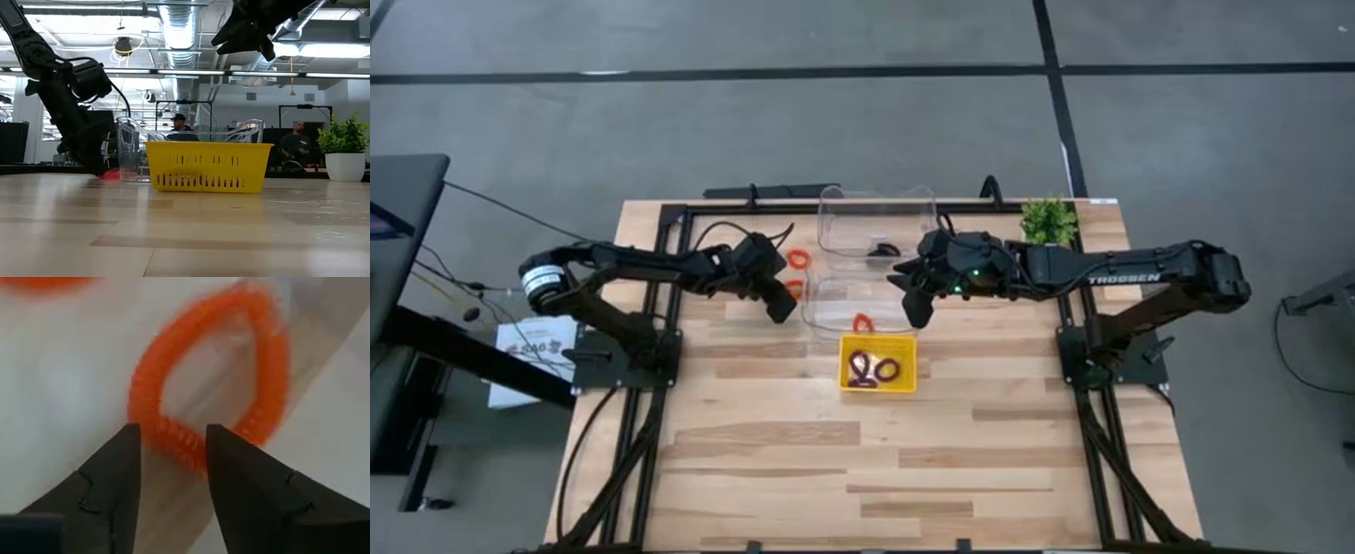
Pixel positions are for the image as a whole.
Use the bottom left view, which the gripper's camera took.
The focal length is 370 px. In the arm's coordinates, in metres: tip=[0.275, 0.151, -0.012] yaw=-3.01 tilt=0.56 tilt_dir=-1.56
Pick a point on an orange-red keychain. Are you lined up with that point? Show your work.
Orange-red keychain: at (209, 379)
Where the gripper would land: (176, 443)
Offset right in the image ≈ 0.011 m
Offset up in the image ≈ 0.019 m
Image right, in the arm's axes = (cos(yaw), sin(yaw)) = (cos(-3.01), sin(-3.01)) = (-0.991, -0.131)
Image up, in the arm's axes = (-sin(yaw), cos(yaw)) = (0.131, -0.991)
Move = offset right × image right + offset up × image up = 0.011 × (-0.991, -0.131) + 0.019 × (0.131, -0.991) = (-0.008, -0.020) m
Goal = tip + move = (0.275, 0.151) + (-0.008, -0.020) = (0.267, 0.131) m
Length of the move = √((-0.008)² + (-0.020)²) = 0.022 m
Lined up (within 0.02 m)? 0.022 ≥ 0.02, so no
